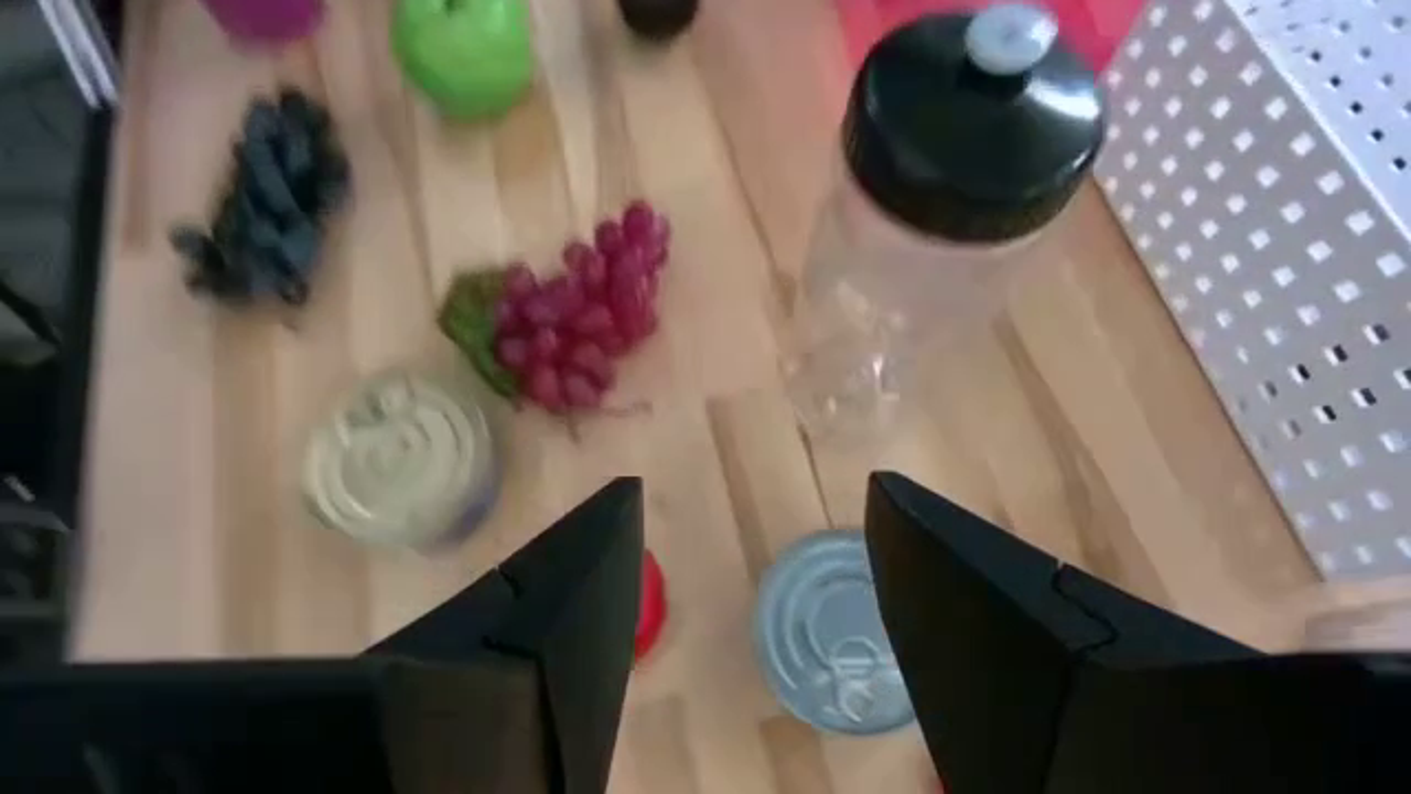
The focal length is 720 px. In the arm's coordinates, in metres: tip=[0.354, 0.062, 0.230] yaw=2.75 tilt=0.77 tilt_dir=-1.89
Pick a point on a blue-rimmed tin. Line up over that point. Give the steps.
Blue-rimmed tin: at (827, 642)
Spot straight below the gripper: (759, 633)
Gap right in the image ≈ 0.029 m
Gap up in the image ≈ -0.004 m
Image right, in the arm's axes = (cos(yaw), sin(yaw)) = (cos(2.75), sin(2.75)) = (-0.924, 0.382)
Image up, in the arm's axes = (-sin(yaw), cos(yaw)) = (-0.382, -0.924)
Move = gap right × image right + gap up × image up = 0.029 × (-0.924, 0.382) + (-0.004) × (-0.382, -0.924) = (-0.025, 0.015) m
New position = tip + move = (0.354, 0.062) + (-0.025, 0.015) = (0.329, 0.077) m
Length of the move = √((-0.025)² + 0.015²) = 0.029 m
Lined up already (within 0.02 m)? 0.029 ≥ 0.02, so no
